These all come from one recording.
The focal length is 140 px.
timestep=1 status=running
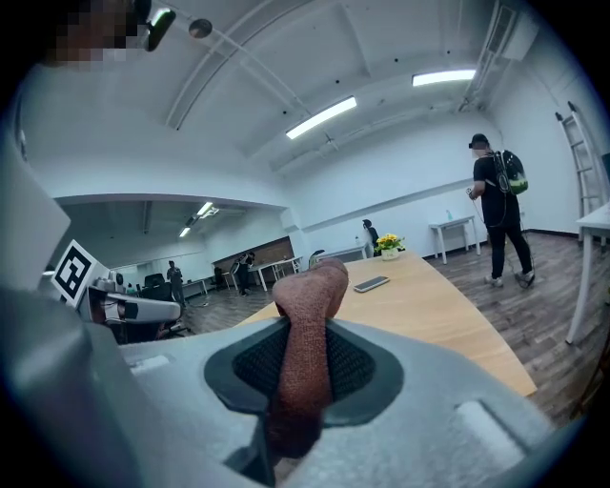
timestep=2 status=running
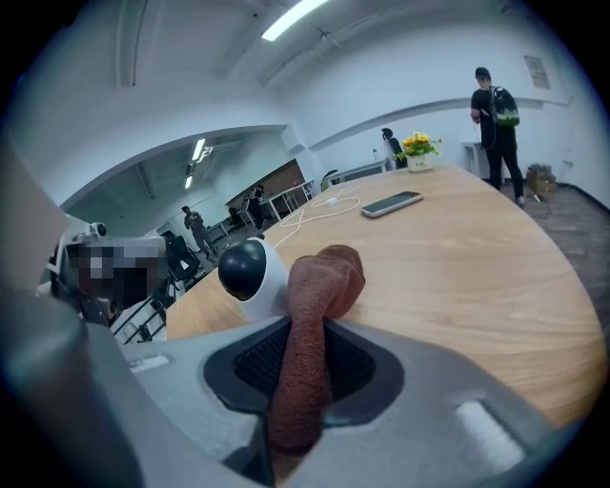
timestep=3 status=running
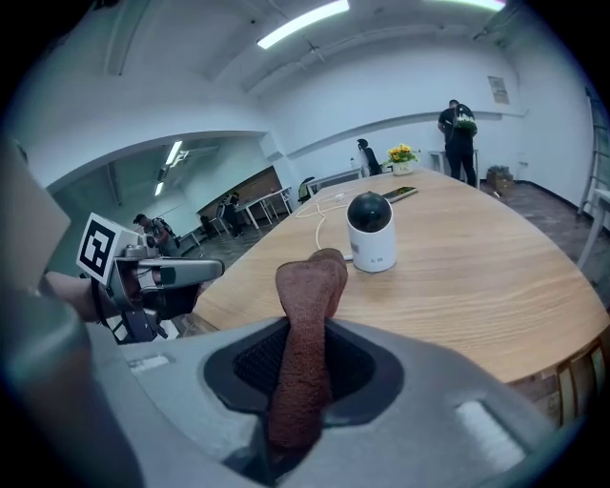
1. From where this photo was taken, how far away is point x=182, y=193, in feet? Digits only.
15
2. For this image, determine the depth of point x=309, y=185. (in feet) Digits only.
8
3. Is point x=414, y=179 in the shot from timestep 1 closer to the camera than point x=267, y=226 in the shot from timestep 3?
yes
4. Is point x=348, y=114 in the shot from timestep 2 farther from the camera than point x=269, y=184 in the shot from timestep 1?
no
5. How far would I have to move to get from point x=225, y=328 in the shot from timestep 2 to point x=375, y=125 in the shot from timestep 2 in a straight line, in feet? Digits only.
11
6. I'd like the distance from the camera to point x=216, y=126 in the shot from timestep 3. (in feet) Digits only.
5
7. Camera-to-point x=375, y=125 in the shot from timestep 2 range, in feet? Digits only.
7
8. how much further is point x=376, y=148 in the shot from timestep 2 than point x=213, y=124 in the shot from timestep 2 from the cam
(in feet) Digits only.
3
